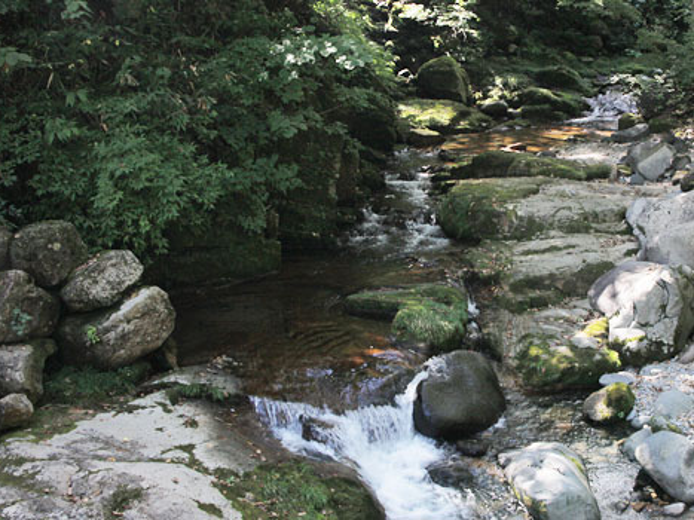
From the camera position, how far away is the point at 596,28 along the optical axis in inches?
1214

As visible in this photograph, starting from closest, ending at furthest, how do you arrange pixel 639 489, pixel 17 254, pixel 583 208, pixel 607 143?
pixel 639 489 → pixel 17 254 → pixel 583 208 → pixel 607 143

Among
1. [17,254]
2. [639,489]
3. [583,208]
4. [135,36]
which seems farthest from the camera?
[583,208]

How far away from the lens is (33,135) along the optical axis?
7150 millimetres

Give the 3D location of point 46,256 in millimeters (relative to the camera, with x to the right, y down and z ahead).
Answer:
(-3064, -37, 6480)

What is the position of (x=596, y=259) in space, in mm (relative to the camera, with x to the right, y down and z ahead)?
(3684, -10, 8654)

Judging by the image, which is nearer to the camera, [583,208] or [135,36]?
[135,36]

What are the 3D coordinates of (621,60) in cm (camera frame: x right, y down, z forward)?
(1355, -986, 2880)

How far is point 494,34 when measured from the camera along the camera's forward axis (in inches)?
1085

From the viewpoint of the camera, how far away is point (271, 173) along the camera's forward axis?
8966mm

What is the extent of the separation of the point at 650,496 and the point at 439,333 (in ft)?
9.92

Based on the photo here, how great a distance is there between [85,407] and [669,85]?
53.6ft

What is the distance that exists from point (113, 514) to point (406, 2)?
25.2 meters

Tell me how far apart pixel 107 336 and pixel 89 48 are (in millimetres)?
3603

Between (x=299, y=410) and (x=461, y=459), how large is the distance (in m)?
1.75

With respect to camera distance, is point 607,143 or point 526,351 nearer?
point 526,351

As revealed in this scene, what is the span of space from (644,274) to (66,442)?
6724 millimetres

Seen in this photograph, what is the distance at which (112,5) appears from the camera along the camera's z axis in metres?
8.20

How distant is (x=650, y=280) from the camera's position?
7311mm

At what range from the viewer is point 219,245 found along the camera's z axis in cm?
932

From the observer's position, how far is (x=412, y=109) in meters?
20.2

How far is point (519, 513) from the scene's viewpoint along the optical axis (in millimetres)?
5239

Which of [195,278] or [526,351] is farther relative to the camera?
[195,278]
